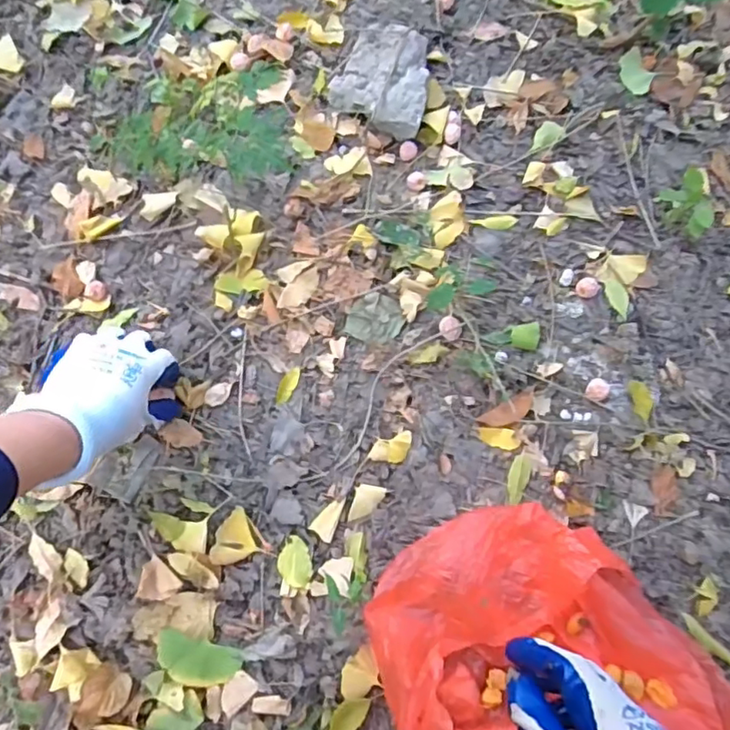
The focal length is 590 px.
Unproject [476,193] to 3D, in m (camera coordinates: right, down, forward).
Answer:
(0.126, -0.193, 0.669)

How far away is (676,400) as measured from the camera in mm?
576

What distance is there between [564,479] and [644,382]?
0.132 m

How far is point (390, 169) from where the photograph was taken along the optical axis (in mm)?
690

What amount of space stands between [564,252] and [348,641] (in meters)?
0.445

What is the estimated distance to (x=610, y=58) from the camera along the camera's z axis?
76.3 centimetres

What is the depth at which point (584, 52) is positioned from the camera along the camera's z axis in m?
0.769

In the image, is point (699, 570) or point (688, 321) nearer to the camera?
point (699, 570)

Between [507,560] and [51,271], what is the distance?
0.530 m

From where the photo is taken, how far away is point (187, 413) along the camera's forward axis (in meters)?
0.570

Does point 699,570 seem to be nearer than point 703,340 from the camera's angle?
Yes

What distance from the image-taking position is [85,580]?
20.31 inches

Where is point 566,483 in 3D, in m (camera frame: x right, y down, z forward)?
(0.185, 0.109, 0.543)

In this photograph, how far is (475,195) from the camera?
668 mm

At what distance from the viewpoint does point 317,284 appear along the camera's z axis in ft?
2.052

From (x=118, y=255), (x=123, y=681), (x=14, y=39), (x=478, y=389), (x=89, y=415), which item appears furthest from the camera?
(x=14, y=39)

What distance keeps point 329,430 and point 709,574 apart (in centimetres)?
35.3

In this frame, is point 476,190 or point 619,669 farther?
point 476,190

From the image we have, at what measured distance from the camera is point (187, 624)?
0.500m

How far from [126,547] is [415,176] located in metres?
0.485

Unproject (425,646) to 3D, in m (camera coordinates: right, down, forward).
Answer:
(0.045, 0.211, 0.444)

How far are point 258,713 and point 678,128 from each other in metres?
0.773

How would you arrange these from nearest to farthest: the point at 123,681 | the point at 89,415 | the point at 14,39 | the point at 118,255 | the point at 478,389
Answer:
1. the point at 89,415
2. the point at 123,681
3. the point at 478,389
4. the point at 118,255
5. the point at 14,39
